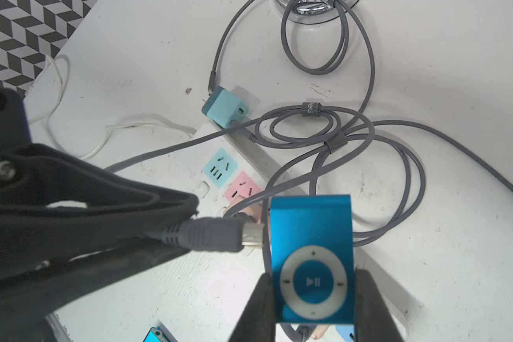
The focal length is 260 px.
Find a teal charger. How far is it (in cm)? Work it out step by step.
Pixel: (226, 109)
Edges: (208, 97), (242, 120)
Size in the image = √((242 − 208)² + (120 − 97)²) = 41 px
True size ≈ 5.1 cm
Depth = focal length × true size ÷ size in the image = 260 × 5.1 ÷ 41 = 32.3 cm
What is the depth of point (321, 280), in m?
0.09
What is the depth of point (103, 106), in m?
0.42
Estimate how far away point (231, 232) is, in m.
0.09
